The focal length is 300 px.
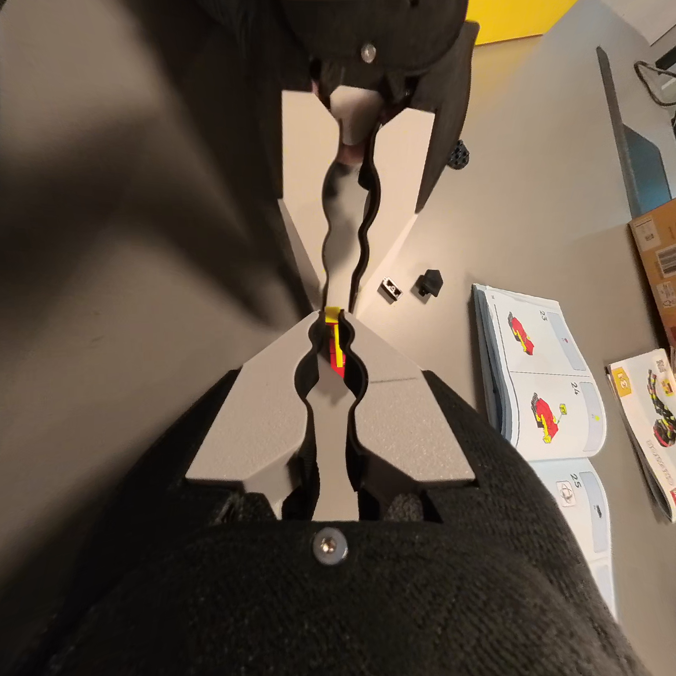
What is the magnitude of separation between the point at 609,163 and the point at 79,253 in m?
0.560

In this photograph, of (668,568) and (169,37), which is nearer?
(169,37)

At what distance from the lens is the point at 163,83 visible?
7.13 inches

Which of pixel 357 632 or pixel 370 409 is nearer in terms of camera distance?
pixel 357 632

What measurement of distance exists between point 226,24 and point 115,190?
0.150 m

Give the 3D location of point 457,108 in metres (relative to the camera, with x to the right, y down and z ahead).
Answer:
(0.051, -0.099, 0.130)

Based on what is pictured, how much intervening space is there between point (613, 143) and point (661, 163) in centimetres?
11.9

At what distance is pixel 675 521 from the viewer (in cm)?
26.9

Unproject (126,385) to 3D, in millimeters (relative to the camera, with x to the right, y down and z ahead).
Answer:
(-101, 23, 138)

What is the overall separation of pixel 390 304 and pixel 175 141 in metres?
0.166

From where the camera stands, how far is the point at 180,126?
179 millimetres

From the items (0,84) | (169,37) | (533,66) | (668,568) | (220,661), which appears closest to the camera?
(220,661)

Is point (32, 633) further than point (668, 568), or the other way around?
point (668, 568)

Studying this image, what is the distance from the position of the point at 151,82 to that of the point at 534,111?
38.9 centimetres

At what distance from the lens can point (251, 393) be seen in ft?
0.285

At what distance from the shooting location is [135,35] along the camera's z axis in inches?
7.13

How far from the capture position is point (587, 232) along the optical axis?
0.326 meters

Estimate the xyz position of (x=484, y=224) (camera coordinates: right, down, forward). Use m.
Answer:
(0.129, -0.101, 0.265)

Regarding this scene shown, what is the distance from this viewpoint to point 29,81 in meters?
0.153

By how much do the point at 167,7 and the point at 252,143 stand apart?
0.105m

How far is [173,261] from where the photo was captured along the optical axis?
0.159 m

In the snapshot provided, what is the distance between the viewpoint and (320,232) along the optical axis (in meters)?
0.143

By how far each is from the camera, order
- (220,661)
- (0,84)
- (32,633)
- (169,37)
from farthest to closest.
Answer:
(169,37)
(0,84)
(32,633)
(220,661)
